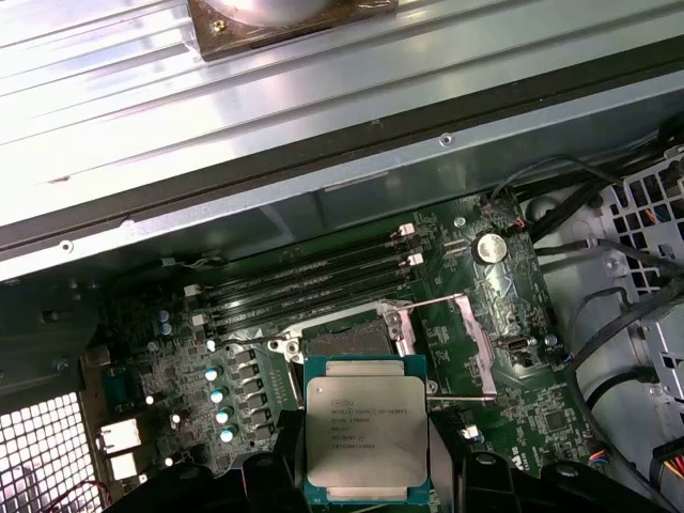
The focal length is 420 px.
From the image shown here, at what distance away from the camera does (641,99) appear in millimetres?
147

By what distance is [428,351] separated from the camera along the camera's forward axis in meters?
0.287

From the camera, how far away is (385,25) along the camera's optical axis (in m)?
0.321

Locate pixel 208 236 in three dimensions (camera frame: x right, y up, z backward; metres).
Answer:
(-0.066, 0.012, -0.208)

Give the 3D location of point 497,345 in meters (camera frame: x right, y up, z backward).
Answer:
(0.106, -0.057, -0.286)

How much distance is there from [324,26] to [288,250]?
0.175 m

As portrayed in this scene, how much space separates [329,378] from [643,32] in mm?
352

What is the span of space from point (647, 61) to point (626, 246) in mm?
176

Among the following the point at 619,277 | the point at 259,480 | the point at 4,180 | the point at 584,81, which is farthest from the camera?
the point at 4,180

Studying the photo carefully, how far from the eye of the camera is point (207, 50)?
1.041 feet

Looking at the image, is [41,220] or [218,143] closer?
[41,220]

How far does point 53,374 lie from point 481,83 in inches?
13.26

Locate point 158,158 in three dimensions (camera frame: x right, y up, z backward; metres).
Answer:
(-0.138, 0.078, -0.317)

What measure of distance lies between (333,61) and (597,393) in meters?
0.304

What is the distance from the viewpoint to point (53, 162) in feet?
1.051

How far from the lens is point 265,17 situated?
1.022 feet

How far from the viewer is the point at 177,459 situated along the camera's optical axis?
279mm

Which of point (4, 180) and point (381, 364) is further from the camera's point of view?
point (4, 180)

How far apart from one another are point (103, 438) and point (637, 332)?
0.364m

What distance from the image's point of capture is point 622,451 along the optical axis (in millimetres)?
289

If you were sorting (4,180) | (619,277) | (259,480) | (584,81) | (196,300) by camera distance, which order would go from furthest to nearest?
(4,180), (619,277), (196,300), (584,81), (259,480)

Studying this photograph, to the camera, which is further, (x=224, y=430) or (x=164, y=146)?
(x=164, y=146)

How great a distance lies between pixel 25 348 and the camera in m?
0.195
